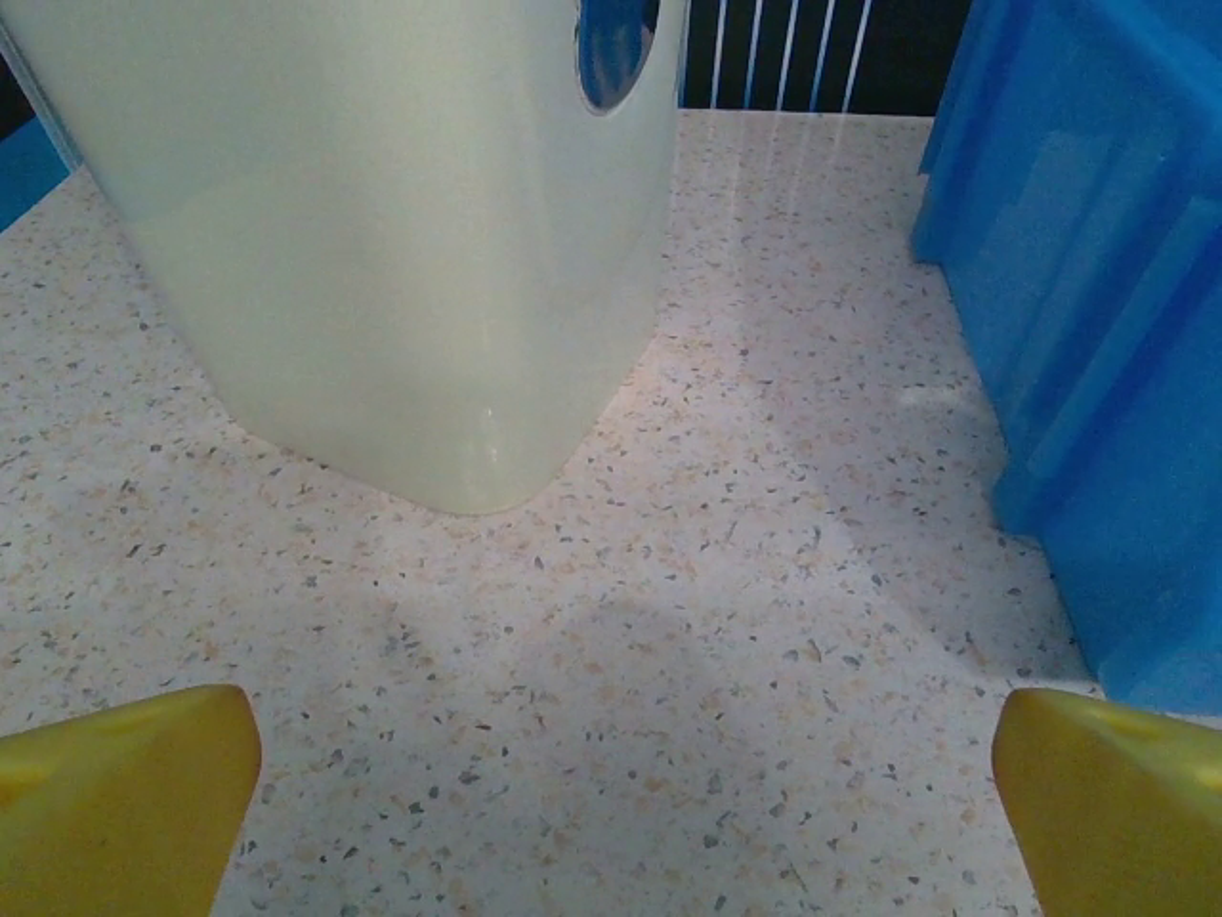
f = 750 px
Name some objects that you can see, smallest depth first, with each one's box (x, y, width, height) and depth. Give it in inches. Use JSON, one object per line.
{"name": "white plastic container", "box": [0, 0, 685, 512], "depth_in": 5.7}
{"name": "blue plastic bin", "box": [913, 0, 309, 714], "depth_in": 7.2}

